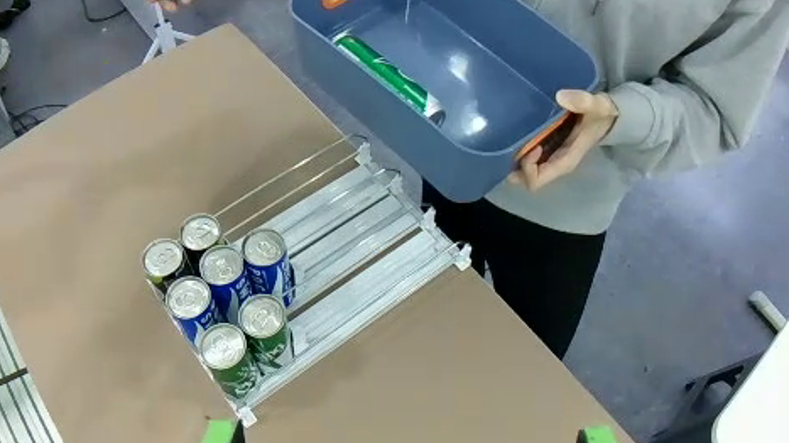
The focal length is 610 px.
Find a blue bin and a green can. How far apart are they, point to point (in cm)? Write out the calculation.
Blue bin: pixel (485, 54), depth ≈ 66.1 cm
Green can: pixel (225, 355), depth ≈ 62.1 cm
Offset in the image plane ≈ 43.8 cm
Depth offset = 66.1 - 62.1 = 4.0 cm
Total distance = sqrt(offset in the image plane^2 + depth offset^2) = sqrt(43.8^2 + 4.0^2) = 44.0 cm
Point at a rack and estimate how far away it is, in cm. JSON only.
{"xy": [364, 246], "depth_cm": 85.2}
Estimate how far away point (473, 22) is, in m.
0.65
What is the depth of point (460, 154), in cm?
52.1
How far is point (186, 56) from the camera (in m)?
1.02
